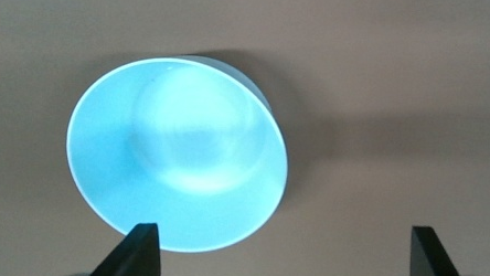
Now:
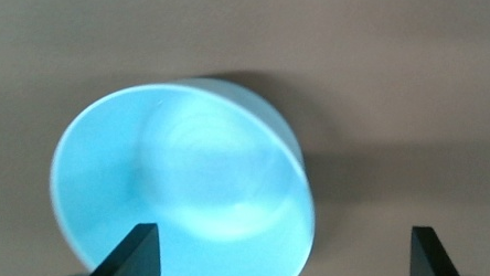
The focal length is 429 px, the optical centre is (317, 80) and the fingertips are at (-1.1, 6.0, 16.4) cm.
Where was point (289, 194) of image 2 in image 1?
[263, 154]
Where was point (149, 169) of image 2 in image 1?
[143, 134]
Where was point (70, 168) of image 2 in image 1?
[80, 132]
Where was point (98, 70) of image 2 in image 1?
[98, 49]
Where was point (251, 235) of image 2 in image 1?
[229, 189]
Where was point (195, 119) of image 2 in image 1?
[185, 90]
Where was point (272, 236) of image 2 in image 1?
[247, 189]
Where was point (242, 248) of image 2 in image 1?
[221, 199]
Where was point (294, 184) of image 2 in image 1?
[267, 146]
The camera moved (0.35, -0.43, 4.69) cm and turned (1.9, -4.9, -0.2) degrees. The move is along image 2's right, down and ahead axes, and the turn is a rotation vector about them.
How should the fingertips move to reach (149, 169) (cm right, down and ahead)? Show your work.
In image 1: (143, 134)
Lens distortion: small
With the camera's turn undone = (143, 134) rotated by (-1.9, 4.9, 0.2) degrees = (183, 146)
Parallax in x = 183 - 149 = 34 px
Pixels from centre = 183 - 317 = -134 px
Depth = (focal length × move right - pixels from centre × move ahead) / parallax = (429 × 0.35 - (-134) × 4.69) / 34 = (150.15 - (-628.46)) / 34 = 778.61 / 34 = 22.9 cm
Right of the camera = (x - centre x) × depth / focal length = (149 - 317) × 22.9 / 429 = -9.0 cm
Down from the camera = (y - centre y) × depth / focal length = (169 - 80) × 22.9 / 429 = 4.8 cm
From the fingertips = (right, down, depth) - fingertips = (-9.0, 4.8, 22.9) - (-1.1, 6.0, 16.4) = (-7.9, -1.2, 6.5) cm
Is that point where the fingertips would close? no
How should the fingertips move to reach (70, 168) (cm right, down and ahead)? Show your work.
In image 1: (80, 132)
Lens distortion: small
With the camera's turn undone = (80, 132) rotated by (-1.9, 4.9, 0.2) degrees = (125, 143)
Parallax in x = 125 - 70 = 55 px
Pixels from centre = 125 - 317 = -192 px
Depth = (focal length × move right - pixels from centre × move ahead) / parallax = (429 × 0.35 - (-192) × 4.69) / 55 = (150.15 - (-900.48)) / 55 = 1050.63 / 55 = 19.1 cm
Right of the camera = (x - centre x) × depth / focal length = (70 - 317) × 19.1 / 429 = -11.0 cm
Down from the camera = (y - centre y) × depth / focal length = (168 - 80) × 19.1 / 429 = 3.9 cm
From the fingertips = (right, down, depth) - fingertips = (-11.0, 3.9, 19.1) - (-1.1, 6.0, 16.4) = (-9.9, -2.1, 2.7) cm
Is that point where the fingertips would close? no
